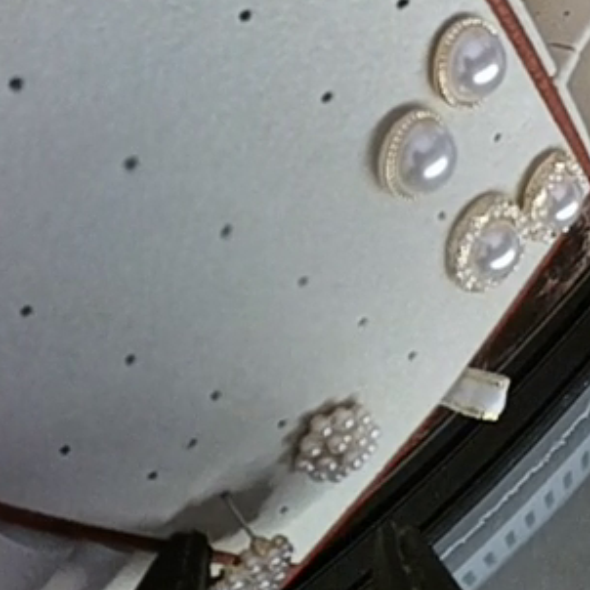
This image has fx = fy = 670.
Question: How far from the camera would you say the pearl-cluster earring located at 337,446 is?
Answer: 96 mm

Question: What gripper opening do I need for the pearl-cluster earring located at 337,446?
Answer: 13 mm

